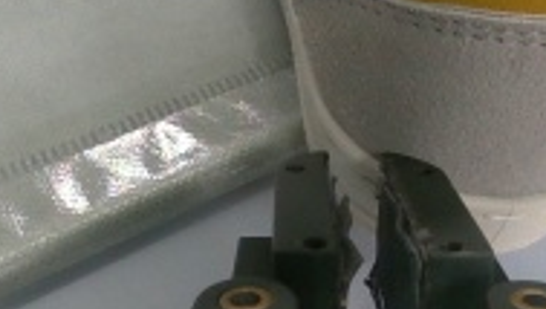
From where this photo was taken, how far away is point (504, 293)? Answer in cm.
7.4 centimetres
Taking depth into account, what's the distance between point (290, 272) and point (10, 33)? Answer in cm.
10.7 centimetres
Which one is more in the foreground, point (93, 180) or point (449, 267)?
point (449, 267)
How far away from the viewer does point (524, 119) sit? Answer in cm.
8.8 centimetres
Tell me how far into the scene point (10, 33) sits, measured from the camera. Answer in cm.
15.6 centimetres
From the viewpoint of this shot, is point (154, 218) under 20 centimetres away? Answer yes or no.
yes
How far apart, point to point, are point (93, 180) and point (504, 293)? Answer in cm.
9.4 centimetres
